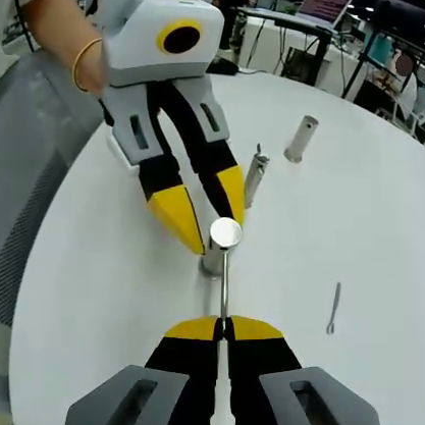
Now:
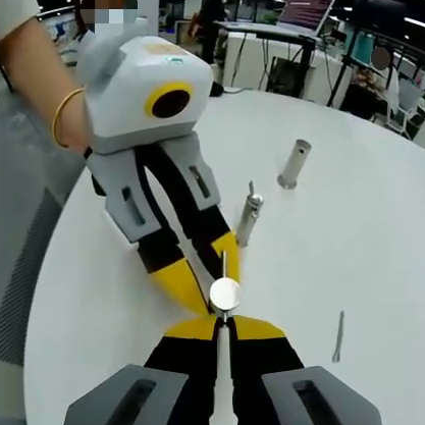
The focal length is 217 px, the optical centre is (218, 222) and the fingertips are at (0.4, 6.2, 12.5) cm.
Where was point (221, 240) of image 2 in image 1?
[227, 172]
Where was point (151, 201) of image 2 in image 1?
[157, 131]
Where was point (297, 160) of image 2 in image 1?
[303, 135]
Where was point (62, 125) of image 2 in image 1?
[81, 71]
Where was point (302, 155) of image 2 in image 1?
[309, 130]
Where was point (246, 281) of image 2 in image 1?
[246, 238]
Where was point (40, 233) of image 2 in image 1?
[44, 193]
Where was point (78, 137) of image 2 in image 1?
[96, 80]
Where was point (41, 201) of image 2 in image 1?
[50, 159]
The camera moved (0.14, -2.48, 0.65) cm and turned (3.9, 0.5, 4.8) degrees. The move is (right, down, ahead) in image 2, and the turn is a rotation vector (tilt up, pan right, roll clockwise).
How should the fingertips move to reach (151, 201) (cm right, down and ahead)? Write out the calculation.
Same point in image 1: (157, 131)
Lens distortion: too large to triangulate
Estimated depth ≈ 13.1 cm
Right of the camera ≈ -4.2 cm
Down from the camera ≈ -1.3 cm
Offset = (right, down, depth) − fingertips = (-4.2, -1.3, 13.1) − (0.4, 6.2, 12.5) = (-4.6, -7.5, 0.6) cm
Would closing now pinch that exact spot? no
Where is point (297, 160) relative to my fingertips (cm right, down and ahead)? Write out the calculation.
Same point in image 1: (303, 135)
Lens distortion: too large to triangulate
Estimated depth ≈ 23.0 cm
Right of the camera ≈ 9.1 cm
Down from the camera ≈ -7.1 cm
Offset = (right, down, depth) − fingertips = (9.1, -7.1, 23.0) − (0.4, 6.2, 12.5) = (8.7, -13.3, 10.5) cm
Would closing now pinch that exact spot? no
